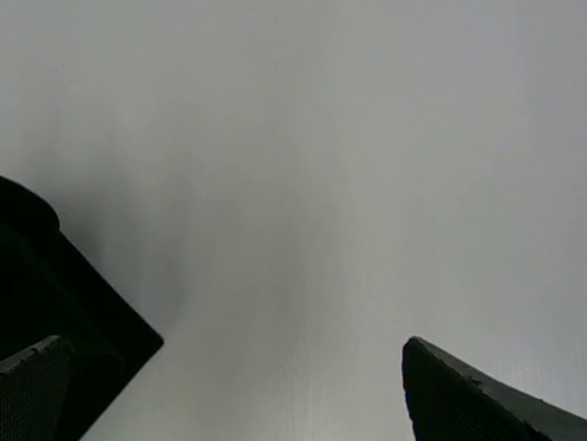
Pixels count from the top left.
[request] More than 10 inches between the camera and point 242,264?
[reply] yes
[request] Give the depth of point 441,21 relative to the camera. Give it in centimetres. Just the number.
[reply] 58.0
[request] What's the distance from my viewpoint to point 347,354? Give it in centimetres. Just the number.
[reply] 50.1
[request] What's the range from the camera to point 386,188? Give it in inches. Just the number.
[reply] 21.2
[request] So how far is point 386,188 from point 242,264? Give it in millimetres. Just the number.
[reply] 158
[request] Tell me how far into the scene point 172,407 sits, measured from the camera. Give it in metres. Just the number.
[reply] 0.517
